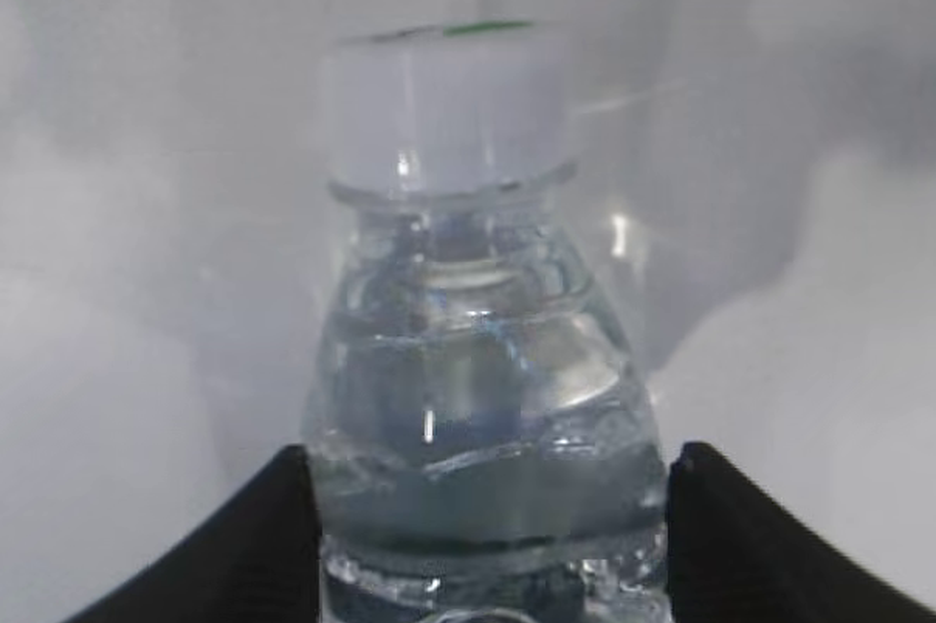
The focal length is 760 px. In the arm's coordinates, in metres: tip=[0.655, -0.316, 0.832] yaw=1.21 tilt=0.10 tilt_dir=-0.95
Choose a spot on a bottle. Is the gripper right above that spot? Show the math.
Bottle: at (487, 467)
Going straight down, the gripper lands at: (492, 466)
Error right in the image ≈ -0.001 m
Error up in the image ≈ 0.001 m
Image right, in the arm's axes = (cos(yaw), sin(yaw)) = (cos(1.21), sin(1.21)) = (0.353, 0.936)
Image up, in the arm's axes = (-sin(yaw), cos(yaw)) = (-0.936, 0.353)
Move = error right × image right + error up × image up = -0.001 × (0.353, 0.936) + 0.001 × (-0.936, 0.353) = (-0.001, -0.001) m
New position = tip + move = (0.655, -0.316) + (-0.001, -0.001) = (0.654, -0.317) m
Length of the move = √((-0.001)² + (-0.001)²) = 0.001 m
Lined up (within 0.02 m)? 0.001 < 0.02, so yes
